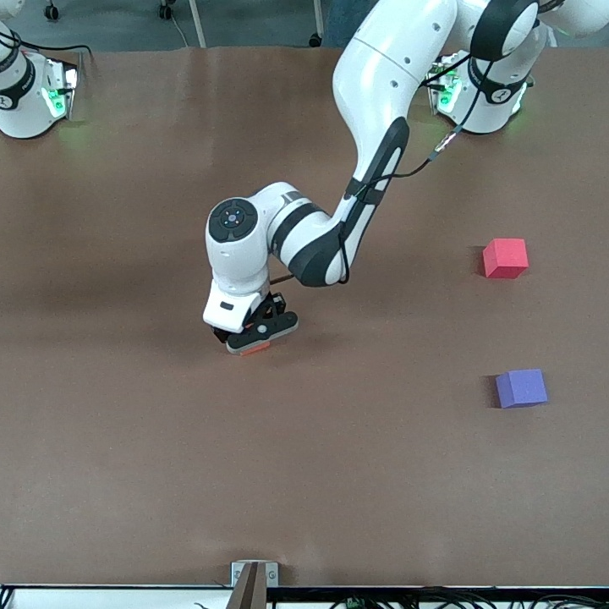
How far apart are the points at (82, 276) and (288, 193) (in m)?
0.552
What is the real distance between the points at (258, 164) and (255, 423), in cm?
57.1
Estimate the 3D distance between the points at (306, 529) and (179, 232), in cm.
64.7
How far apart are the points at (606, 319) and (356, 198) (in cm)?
70.9
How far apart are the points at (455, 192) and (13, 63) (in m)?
0.966
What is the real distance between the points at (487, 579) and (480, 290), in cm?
54.0
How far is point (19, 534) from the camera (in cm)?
99.3
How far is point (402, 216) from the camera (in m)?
1.211
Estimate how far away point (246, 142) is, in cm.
126.2
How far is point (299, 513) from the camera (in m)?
0.996
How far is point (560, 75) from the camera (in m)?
1.338
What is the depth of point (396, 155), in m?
0.741
